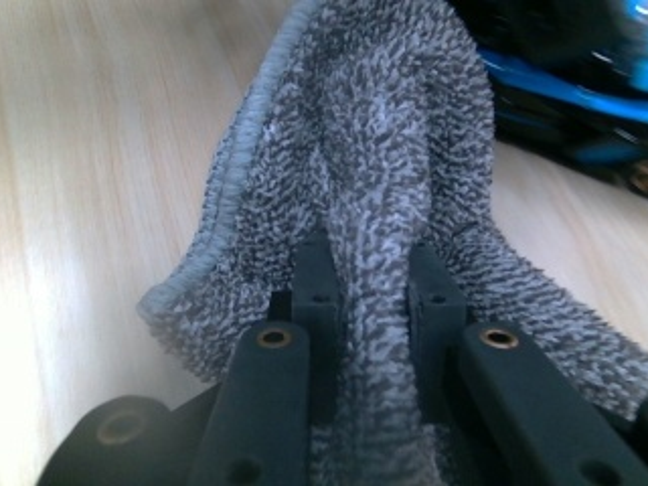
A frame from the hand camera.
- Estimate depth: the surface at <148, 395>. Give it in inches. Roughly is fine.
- 5 inches.
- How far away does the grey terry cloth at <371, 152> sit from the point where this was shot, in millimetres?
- Approximately 91 millimetres.
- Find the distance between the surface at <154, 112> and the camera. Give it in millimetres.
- I'd estimate 153 millimetres.
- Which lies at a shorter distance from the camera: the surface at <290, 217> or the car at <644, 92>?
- The surface at <290, 217> is closer.
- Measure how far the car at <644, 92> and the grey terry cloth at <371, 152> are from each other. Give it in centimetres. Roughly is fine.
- Straight line: 9 centimetres.
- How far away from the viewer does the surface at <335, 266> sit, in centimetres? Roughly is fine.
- It's about 9 centimetres away.
